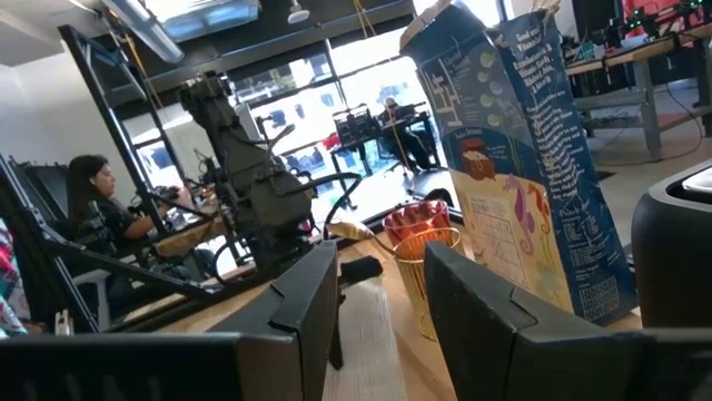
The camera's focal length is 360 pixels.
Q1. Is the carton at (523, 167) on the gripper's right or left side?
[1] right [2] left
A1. [1]

